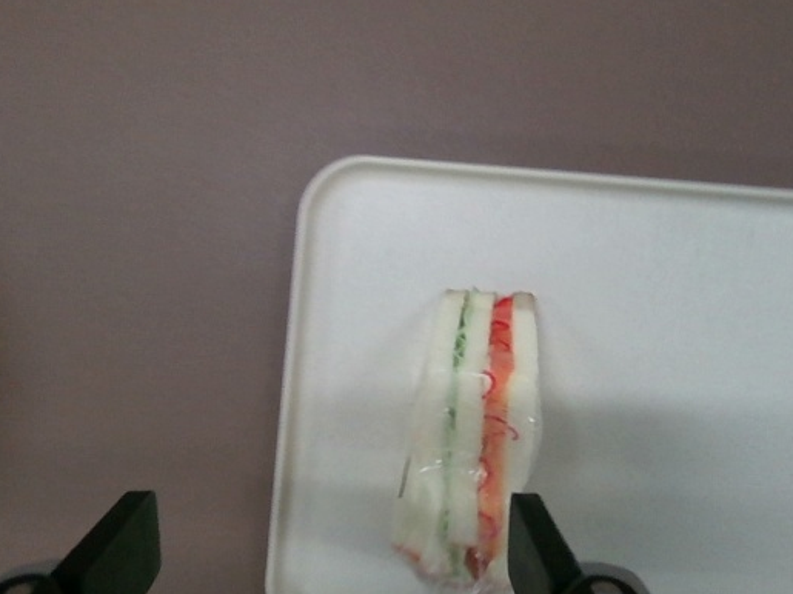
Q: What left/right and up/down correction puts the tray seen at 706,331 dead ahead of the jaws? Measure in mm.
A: Right: 176 mm, up: 18 mm.
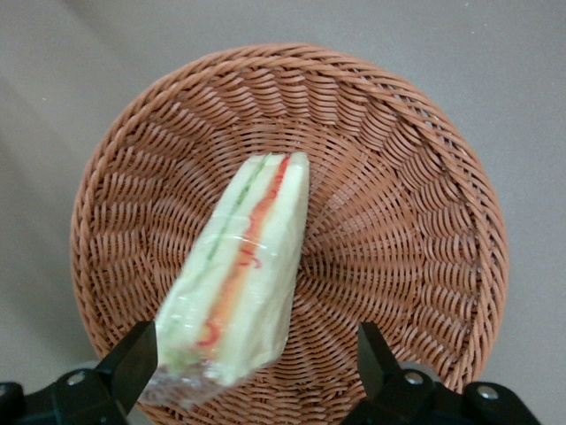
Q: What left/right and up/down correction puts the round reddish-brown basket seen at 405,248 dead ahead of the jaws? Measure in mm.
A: Right: 100 mm, up: 15 mm.
